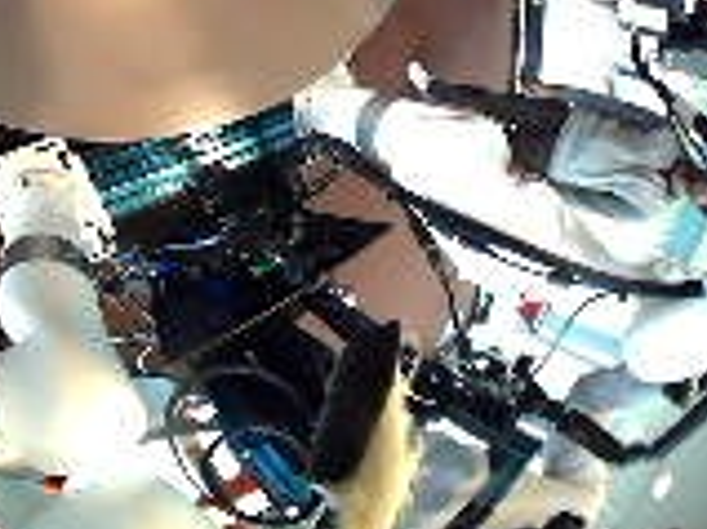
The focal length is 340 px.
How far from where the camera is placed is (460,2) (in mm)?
1649

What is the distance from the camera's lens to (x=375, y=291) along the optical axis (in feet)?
8.847

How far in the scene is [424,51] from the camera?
1.651 metres

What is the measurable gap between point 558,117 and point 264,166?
1294 millimetres

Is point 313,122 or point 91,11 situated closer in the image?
point 91,11

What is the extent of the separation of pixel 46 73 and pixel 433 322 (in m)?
4.346

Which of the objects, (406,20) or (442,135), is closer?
(442,135)

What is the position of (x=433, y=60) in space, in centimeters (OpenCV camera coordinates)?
(51.8, -117.5, 175.6)

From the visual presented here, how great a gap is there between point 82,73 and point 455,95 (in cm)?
175.3

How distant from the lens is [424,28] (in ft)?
5.073

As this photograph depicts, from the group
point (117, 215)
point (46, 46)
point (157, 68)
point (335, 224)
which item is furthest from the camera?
point (335, 224)

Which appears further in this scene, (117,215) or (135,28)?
(117,215)

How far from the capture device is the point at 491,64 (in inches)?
92.19

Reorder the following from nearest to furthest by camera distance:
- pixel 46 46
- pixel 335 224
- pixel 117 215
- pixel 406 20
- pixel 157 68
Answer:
pixel 46 46
pixel 157 68
pixel 117 215
pixel 335 224
pixel 406 20

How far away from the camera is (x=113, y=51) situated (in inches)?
8.83

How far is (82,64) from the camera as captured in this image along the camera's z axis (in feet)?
0.703

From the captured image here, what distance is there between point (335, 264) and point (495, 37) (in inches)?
107.79

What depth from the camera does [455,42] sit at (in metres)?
1.830

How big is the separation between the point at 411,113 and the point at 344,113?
11.1cm

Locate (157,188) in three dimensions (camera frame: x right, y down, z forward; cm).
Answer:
(-26.5, -8.0, 42.2)

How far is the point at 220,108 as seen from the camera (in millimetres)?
338

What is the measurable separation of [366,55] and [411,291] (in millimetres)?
2248

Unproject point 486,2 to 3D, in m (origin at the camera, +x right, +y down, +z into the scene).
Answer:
(1.069, -1.787, 1.863)
